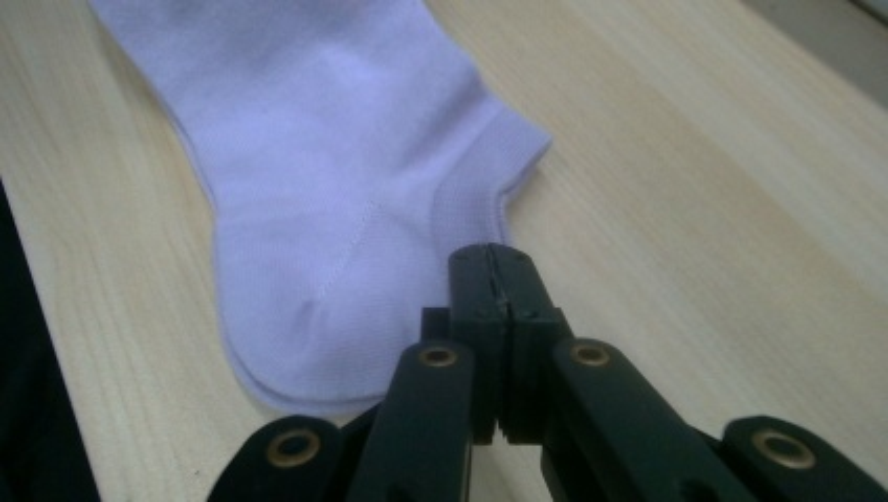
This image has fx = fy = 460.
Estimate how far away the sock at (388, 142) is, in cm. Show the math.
Real size ≈ 8.1 cm
Endpoints: (214, 210), (497, 101)
Size in the image = √((497 - 214)² + (210 - 101)²) = 303 px
Depth = focal length · real size / size in the image = 460 · 8.1 / 303 = 12.3 cm
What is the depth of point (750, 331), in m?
0.12
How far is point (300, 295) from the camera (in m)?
0.10
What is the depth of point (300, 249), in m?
0.10
